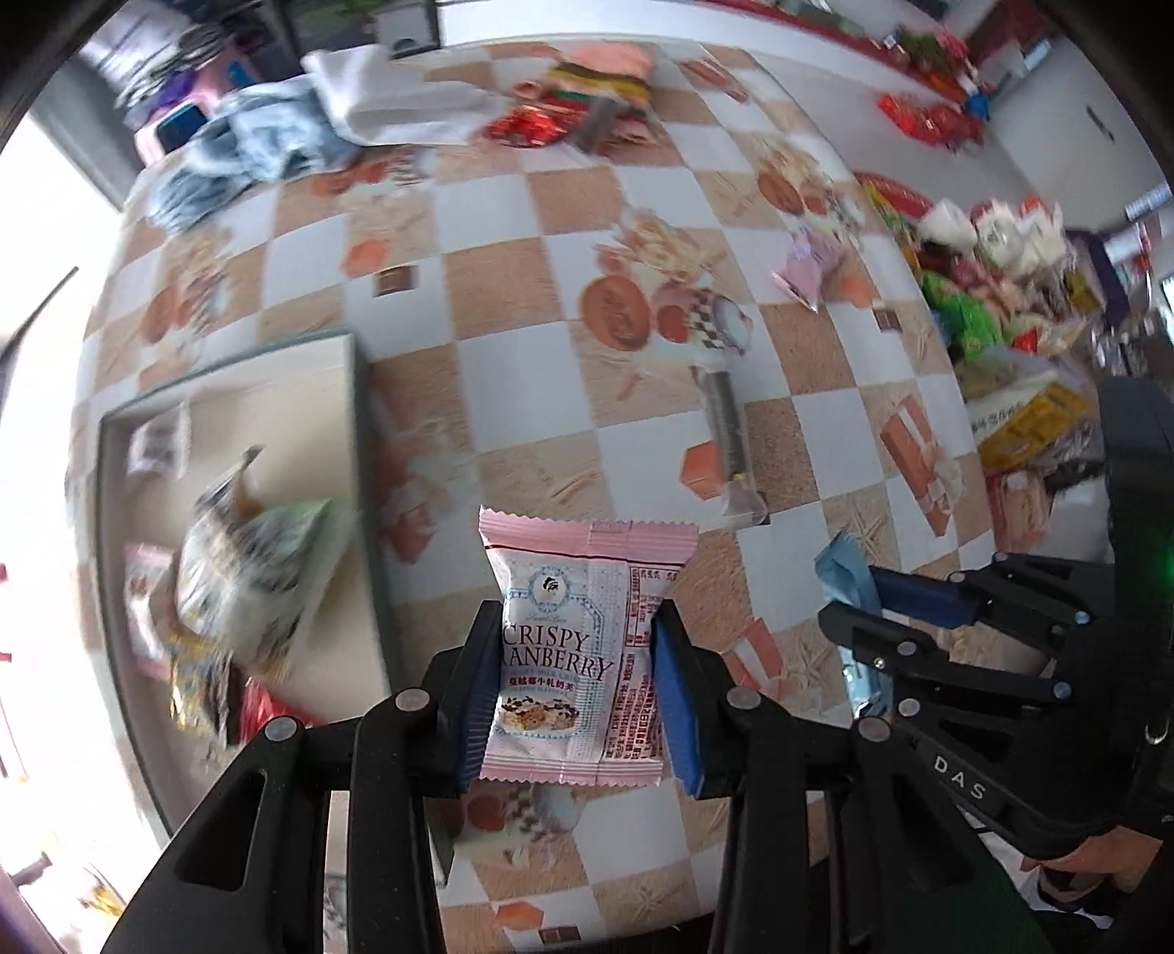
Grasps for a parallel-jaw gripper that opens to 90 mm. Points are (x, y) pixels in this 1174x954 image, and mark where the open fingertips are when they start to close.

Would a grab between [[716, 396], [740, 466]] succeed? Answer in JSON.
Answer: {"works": false, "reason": "too_narrow"}

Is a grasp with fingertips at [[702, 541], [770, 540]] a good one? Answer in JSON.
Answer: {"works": false, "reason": "misses"}

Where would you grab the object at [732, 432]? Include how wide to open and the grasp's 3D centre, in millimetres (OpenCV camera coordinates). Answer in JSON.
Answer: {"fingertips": [[694, 430], [760, 431]], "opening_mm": 42, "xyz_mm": [84, -38, 237]}

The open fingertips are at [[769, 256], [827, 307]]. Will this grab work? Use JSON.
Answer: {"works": true}

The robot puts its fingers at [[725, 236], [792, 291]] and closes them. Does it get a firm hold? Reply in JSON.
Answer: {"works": false, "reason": "finger_hits_object"}

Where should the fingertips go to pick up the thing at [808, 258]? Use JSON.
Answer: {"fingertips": [[778, 237], [839, 288]]}

